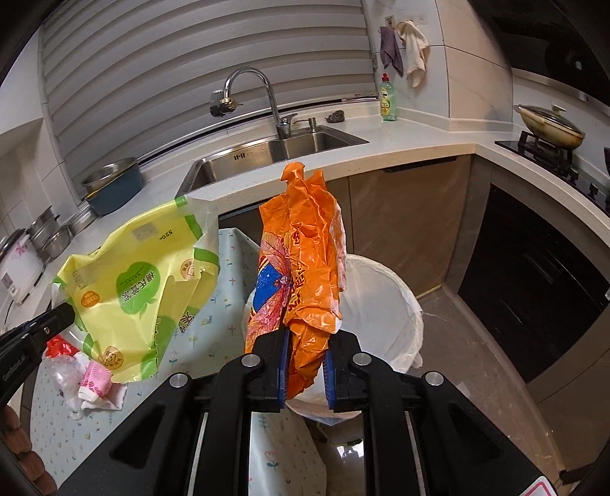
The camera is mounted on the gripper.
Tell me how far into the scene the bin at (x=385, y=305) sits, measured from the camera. About 15.2 inches
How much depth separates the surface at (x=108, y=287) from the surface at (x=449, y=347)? About 29.3 inches
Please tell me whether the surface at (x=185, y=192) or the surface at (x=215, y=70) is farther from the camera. The surface at (x=215, y=70)
